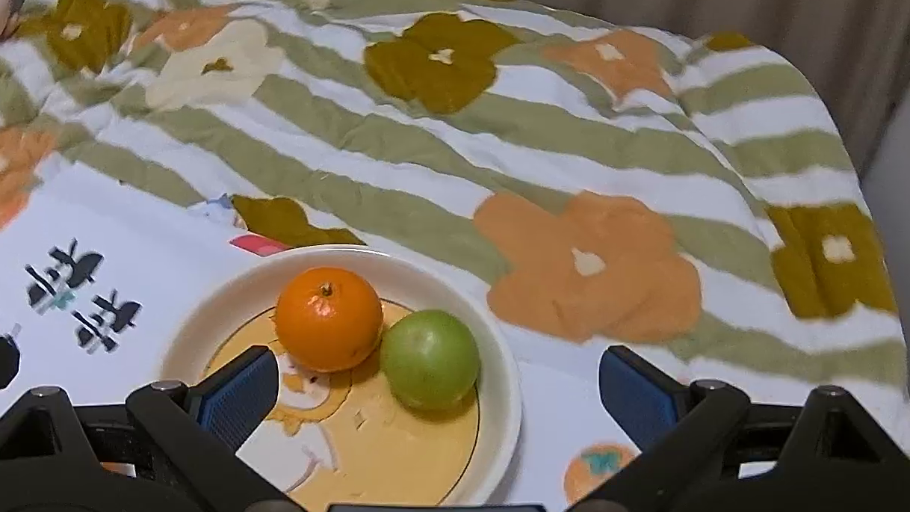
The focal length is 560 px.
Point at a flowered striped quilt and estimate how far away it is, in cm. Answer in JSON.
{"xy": [651, 191], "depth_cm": 69.1}
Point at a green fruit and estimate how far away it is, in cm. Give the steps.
Location: (427, 353)
Edge pixels: (408, 316), (453, 406)
Apparent size = √((453 - 408)² + (406 - 316)²) = 101 px
Real size ≈ 5.4 cm
Depth = focal length · real size / apparent size = 560 · 5.4 / 101 = 29.9 cm
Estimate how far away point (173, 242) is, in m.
0.393
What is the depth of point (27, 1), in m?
1.004
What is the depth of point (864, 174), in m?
1.043
